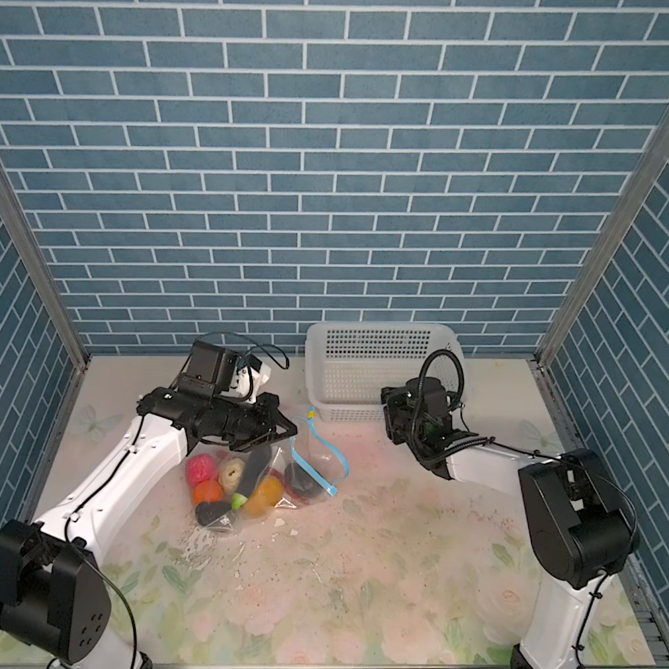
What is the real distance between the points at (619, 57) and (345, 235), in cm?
51.6
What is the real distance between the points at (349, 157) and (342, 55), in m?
0.160
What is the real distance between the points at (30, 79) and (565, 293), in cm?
114.8
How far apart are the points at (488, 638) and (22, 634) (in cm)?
70.9
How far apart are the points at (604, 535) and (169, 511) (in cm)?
73.2
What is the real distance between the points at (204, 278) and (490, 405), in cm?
73.4
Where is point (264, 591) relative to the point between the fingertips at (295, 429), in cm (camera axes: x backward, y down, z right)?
-5.7, 29.0, -5.5
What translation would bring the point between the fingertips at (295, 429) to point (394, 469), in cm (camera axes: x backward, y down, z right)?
-22.3, 9.7, 21.0
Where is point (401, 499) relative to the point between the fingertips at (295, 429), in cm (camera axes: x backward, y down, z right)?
-18.2, 15.3, 21.6
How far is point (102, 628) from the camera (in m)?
0.490
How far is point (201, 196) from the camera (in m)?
0.953
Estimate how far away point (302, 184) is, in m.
0.923
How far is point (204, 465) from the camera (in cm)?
95.8
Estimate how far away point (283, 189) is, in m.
0.936
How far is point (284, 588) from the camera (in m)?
0.870
